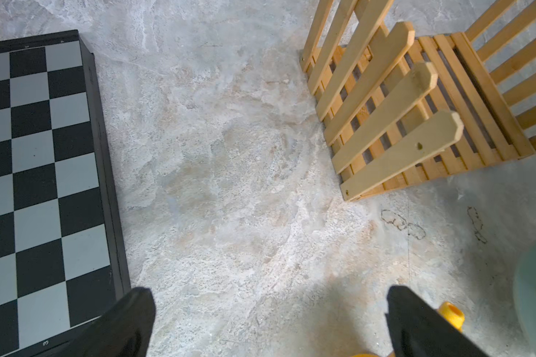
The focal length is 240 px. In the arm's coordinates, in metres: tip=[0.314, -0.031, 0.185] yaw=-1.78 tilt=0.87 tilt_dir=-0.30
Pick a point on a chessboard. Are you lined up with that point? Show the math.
Chessboard: pixel (12, 164)
Going straight down, the gripper lands at: (252, 281)
Offset right in the image ≈ -0.236 m
Offset up in the image ≈ 0.098 m
Image right, in the arm's axes = (cos(yaw), sin(yaw)) = (cos(-1.78), sin(-1.78)) = (-0.208, -0.978)
Image up, in the arm's axes = (-sin(yaw), cos(yaw)) = (0.978, -0.208)
Move = offset right × image right + offset up × image up = -0.236 × (-0.208, -0.978) + 0.098 × (0.978, -0.208) = (0.145, 0.210) m
Target = tip + move = (0.314, -0.031) + (0.145, 0.210) = (0.459, 0.179) m
Length of the move = √(0.145² + 0.210²) = 0.255 m
Lined up (within 0.02 m)? 0.255 ≥ 0.02, so no
